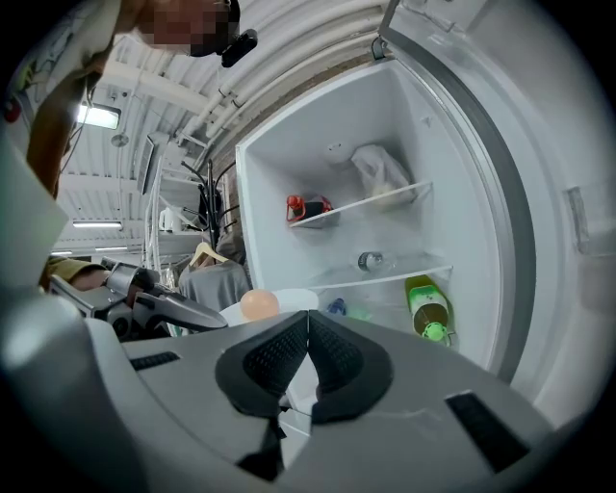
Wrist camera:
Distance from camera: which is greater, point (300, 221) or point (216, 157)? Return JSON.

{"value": "point (216, 157)"}

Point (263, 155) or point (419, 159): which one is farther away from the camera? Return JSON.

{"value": "point (263, 155)"}

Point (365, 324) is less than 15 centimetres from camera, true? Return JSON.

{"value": true}

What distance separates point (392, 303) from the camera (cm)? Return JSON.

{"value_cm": 52.5}

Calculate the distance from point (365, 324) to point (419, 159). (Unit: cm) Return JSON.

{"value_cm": 41.4}

